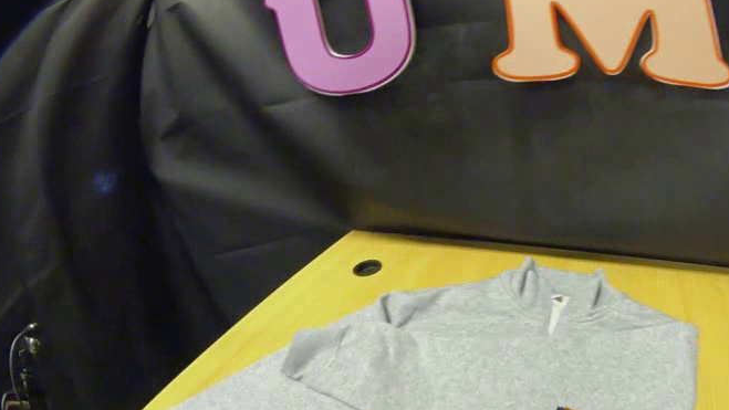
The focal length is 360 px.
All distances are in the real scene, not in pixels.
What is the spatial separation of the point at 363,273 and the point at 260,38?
51.5cm

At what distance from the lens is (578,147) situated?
44.0 cm

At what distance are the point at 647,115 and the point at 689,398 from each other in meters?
0.419

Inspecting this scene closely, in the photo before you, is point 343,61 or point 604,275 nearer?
point 604,275

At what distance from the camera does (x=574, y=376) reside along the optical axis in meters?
0.268

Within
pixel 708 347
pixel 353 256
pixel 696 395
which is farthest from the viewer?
pixel 353 256

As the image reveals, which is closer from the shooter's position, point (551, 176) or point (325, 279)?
point (551, 176)

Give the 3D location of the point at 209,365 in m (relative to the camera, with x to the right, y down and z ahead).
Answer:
(-0.249, 0.245, 0.443)

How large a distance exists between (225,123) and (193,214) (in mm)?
223

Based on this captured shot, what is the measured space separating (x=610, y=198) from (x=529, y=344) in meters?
0.283

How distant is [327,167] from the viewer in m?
0.628

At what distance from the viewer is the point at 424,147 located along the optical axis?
0.573 m

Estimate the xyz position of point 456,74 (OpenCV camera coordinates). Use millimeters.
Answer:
(124, -232, 500)

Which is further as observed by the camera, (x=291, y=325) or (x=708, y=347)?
(x=291, y=325)

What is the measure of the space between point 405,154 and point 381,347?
0.351m

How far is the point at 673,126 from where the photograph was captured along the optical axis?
344 millimetres

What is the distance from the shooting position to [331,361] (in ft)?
1.324

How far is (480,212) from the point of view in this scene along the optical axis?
1.867ft

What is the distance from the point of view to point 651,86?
1.144ft

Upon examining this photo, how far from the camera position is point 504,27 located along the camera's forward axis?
1.406 ft

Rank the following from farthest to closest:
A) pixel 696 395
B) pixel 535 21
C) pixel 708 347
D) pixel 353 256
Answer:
1. pixel 353 256
2. pixel 535 21
3. pixel 708 347
4. pixel 696 395

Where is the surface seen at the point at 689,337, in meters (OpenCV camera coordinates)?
(0.362, 0.158, 0.245)

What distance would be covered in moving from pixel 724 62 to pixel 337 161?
651mm
